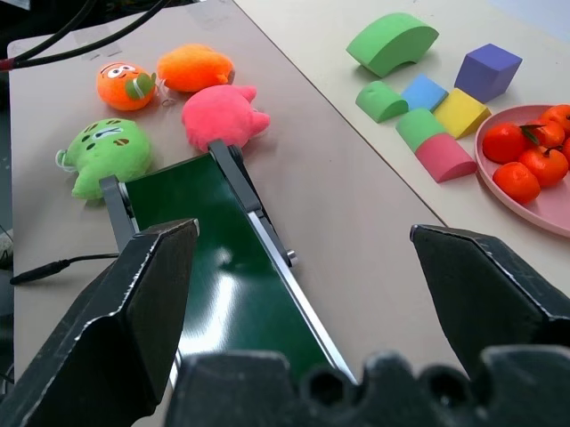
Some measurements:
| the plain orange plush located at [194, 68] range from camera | 45 centimeters |
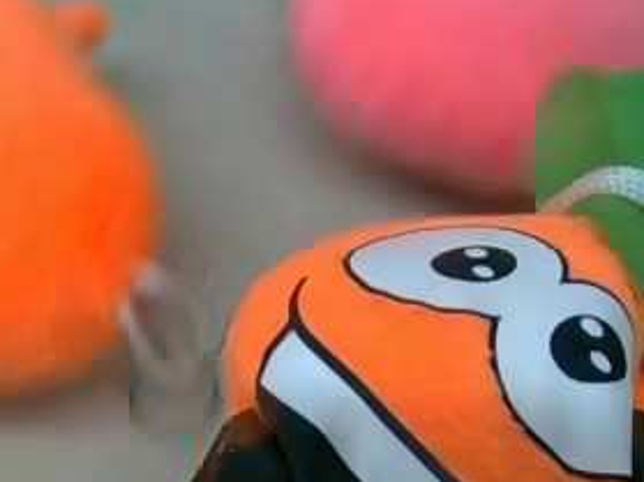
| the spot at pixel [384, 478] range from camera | 7 centimeters |
